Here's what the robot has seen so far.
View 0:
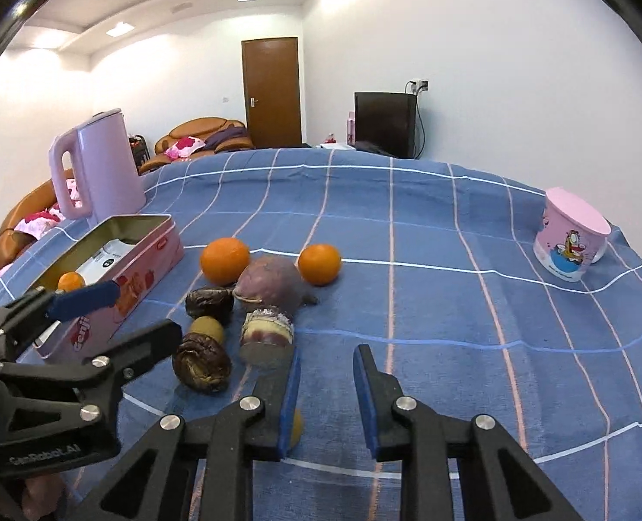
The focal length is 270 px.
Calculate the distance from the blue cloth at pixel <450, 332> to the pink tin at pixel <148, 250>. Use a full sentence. The segment joining the blue cloth at pixel <450, 332> and the pink tin at pixel <148, 250> has a length of 10.7 inches.
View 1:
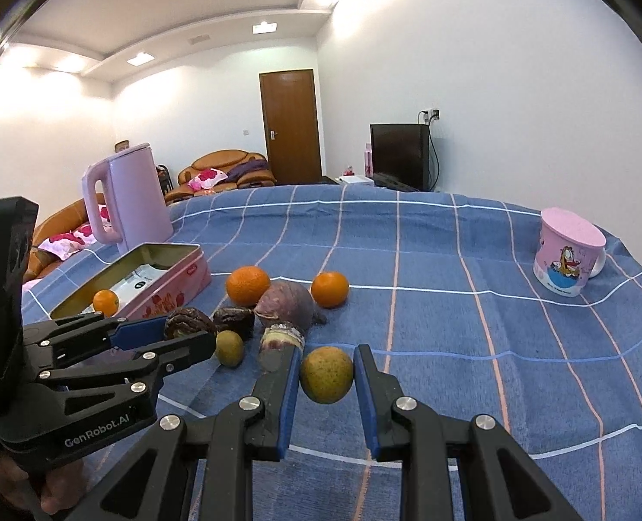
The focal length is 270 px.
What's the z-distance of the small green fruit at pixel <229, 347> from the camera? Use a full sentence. The small green fruit at pixel <229, 347> lies at roughly 7.4 inches from the camera.
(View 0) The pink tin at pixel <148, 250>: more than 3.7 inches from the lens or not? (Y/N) Y
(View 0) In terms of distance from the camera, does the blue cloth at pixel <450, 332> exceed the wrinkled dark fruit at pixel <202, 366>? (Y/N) Y
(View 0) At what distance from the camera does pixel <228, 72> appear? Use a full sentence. Relative to the camera, pixel <228, 72> sits at a depth of 123.7 inches.
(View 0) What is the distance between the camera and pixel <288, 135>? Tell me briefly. The camera sees pixel <288, 135> at a depth of 159.4 inches.
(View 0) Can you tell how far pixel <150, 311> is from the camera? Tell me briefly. In camera coordinates, pixel <150, 311> has a depth of 7.8 inches.
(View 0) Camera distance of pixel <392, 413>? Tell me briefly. The z-distance from the camera to pixel <392, 413> is 2.7 inches.
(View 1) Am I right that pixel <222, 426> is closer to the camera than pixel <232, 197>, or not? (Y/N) Y
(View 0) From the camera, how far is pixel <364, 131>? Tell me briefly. The distance from the camera to pixel <364, 131> is 72.7 inches.
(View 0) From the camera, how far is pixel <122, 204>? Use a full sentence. The estimated depth of pixel <122, 204> from the camera is 15.2 inches.
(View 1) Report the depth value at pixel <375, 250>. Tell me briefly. The camera is separated from pixel <375, 250> by 13.9 inches.
